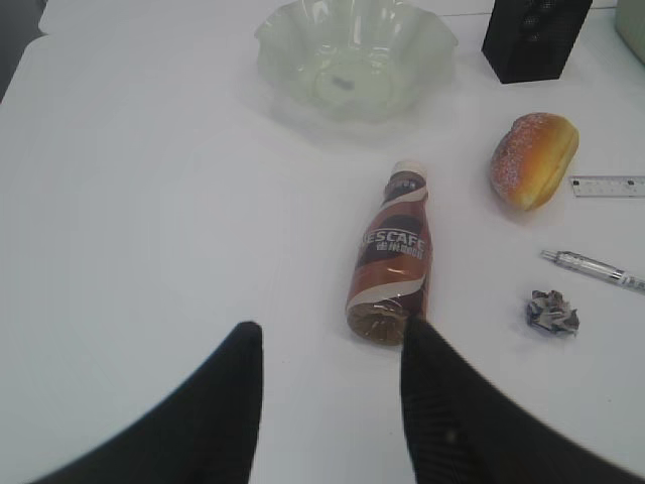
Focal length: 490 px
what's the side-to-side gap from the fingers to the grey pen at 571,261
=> 204 mm right
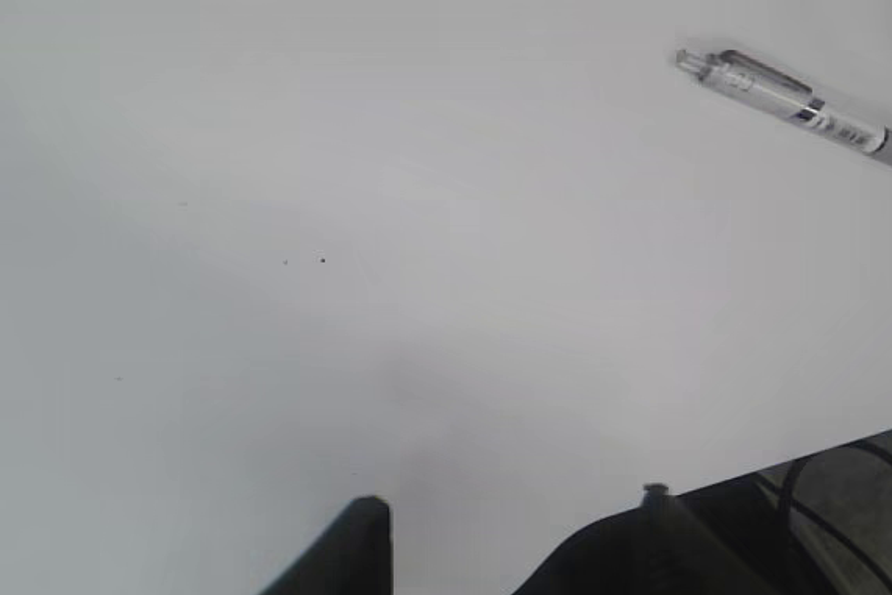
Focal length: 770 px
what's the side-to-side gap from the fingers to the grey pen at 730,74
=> 84 mm right
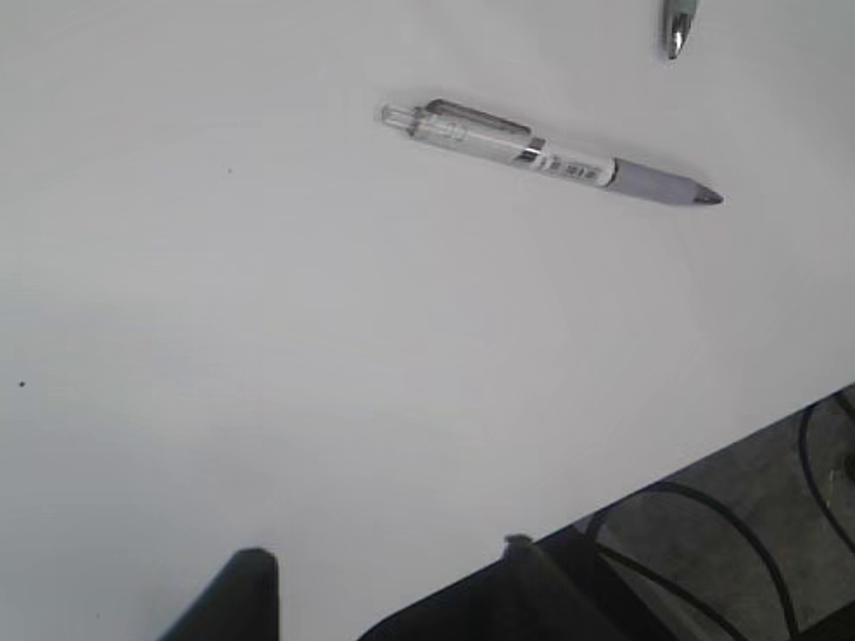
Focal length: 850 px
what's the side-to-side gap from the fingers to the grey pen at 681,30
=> 121 mm right
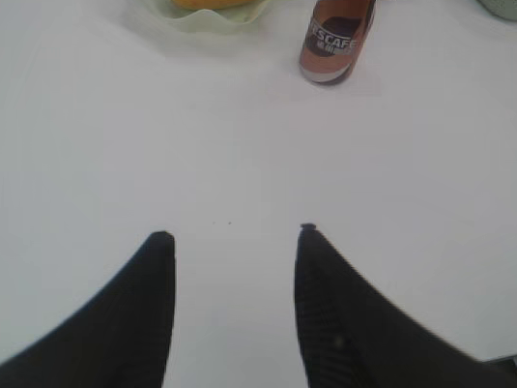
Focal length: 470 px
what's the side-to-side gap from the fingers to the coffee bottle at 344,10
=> 98 mm right
